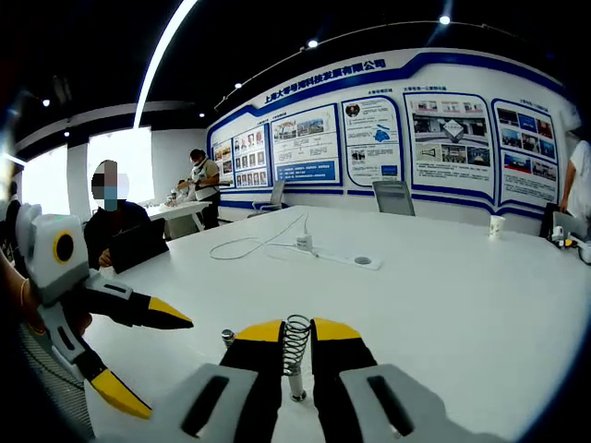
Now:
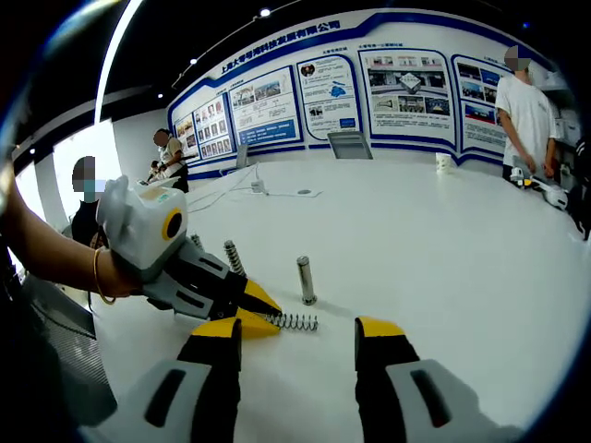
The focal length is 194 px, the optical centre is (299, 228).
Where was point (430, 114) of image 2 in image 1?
[471, 165]
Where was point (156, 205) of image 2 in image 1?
moved
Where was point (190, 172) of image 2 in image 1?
[222, 198]
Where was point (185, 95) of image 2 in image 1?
[226, 119]
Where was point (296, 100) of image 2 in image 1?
[339, 140]
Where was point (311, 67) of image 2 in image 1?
[356, 108]
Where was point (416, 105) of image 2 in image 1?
[459, 155]
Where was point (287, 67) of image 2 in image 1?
[332, 105]
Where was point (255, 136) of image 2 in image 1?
[293, 173]
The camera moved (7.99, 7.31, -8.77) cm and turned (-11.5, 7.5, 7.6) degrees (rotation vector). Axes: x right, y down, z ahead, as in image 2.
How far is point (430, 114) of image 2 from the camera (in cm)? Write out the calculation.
Same point in image 1: (471, 165)
Lens distortion: too large to triangulate
Depth by eye ≈ 137.3 cm
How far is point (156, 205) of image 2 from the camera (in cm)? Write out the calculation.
Same point in image 1: it moved, so can't triangulate
Depth by eye ≈ 10.6 cm
